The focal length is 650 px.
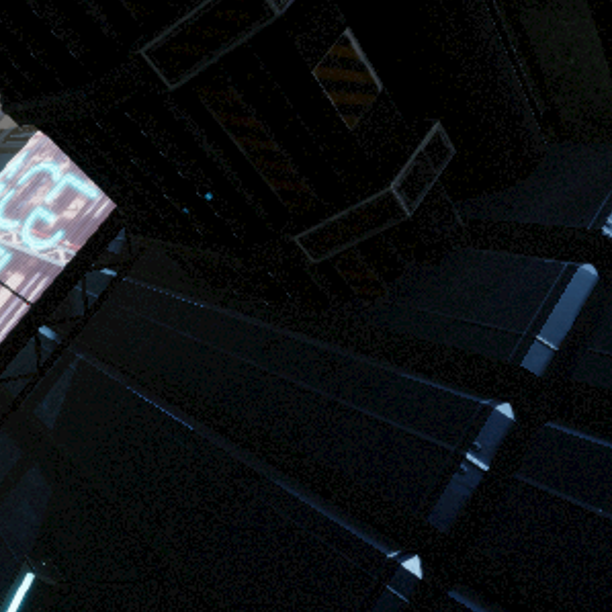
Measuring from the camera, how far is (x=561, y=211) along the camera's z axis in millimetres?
3999

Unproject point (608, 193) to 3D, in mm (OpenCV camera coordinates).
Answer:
(1740, -641, 3890)

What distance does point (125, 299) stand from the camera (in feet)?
21.3

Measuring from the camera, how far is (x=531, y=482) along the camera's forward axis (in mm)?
3041

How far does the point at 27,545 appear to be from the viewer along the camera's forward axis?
17.1 ft

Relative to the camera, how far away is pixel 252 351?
4814mm

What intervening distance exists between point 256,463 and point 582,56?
125 inches

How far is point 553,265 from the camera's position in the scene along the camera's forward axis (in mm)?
3778

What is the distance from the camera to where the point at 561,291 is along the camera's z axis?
363cm

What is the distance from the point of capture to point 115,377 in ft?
18.7

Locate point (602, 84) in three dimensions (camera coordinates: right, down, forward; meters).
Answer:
(1.80, -1.34, 4.13)

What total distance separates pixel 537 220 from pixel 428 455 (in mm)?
1637

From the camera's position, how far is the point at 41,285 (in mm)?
8022

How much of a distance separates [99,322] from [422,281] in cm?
362

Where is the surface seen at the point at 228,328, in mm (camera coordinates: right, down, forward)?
(-626, 189, 5176)
